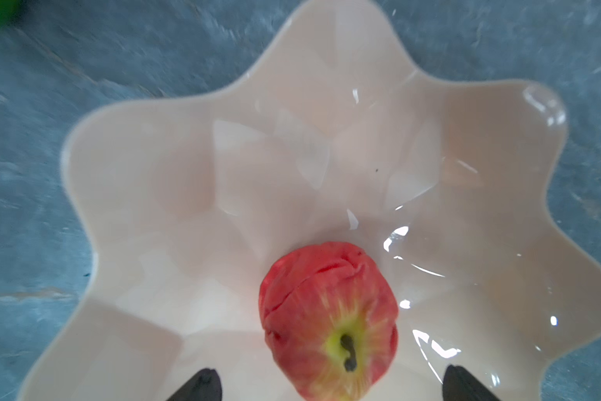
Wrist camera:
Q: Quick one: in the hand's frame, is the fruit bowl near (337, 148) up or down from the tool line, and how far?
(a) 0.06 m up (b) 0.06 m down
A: (a) 0.06 m up
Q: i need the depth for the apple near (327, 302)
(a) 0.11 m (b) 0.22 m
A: (a) 0.11 m
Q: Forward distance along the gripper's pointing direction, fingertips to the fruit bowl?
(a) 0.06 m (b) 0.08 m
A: (b) 0.08 m
